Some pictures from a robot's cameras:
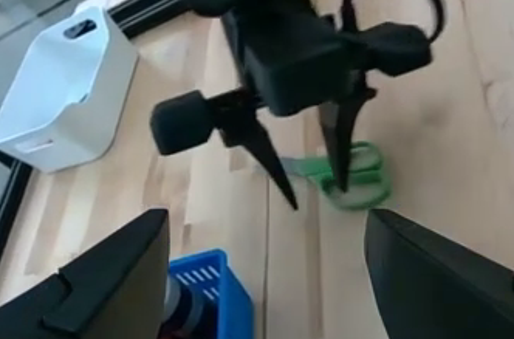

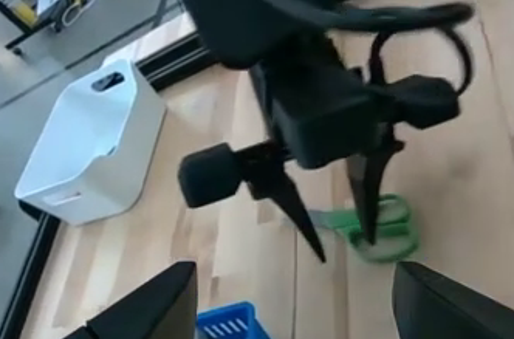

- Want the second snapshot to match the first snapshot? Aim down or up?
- down
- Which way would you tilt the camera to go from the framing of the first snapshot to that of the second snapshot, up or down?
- up
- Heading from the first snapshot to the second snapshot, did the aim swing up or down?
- up
